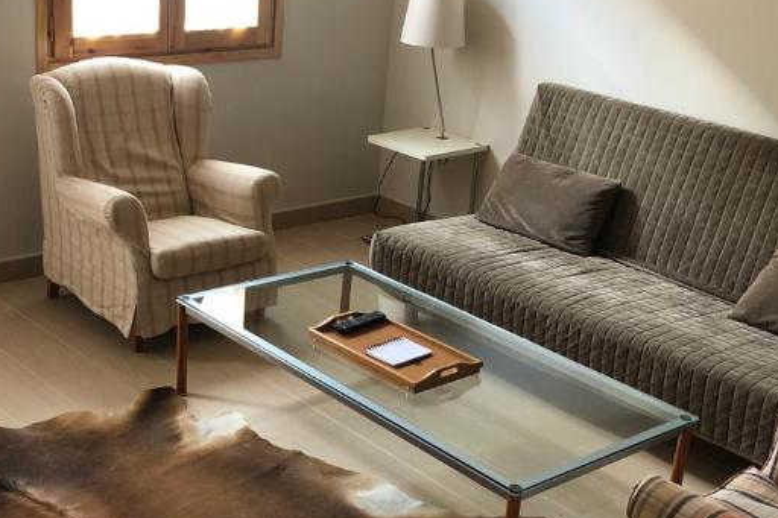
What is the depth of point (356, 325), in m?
4.002
